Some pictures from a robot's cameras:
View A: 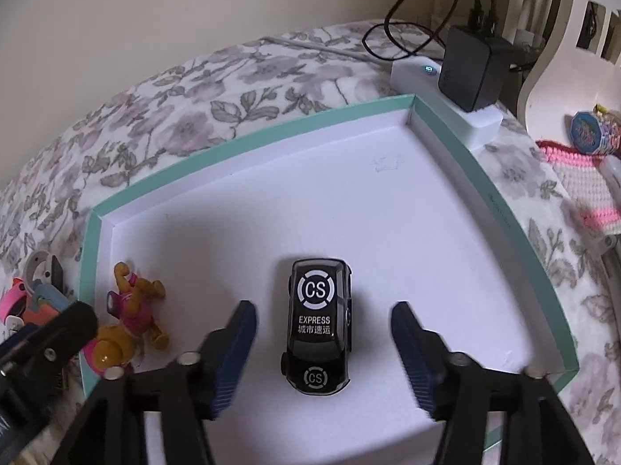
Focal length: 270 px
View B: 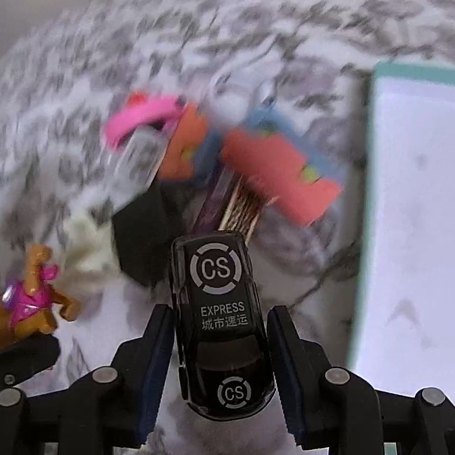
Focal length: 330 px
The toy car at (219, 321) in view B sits 100 millimeters from the camera.
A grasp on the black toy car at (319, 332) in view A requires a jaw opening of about 30 millimeters.
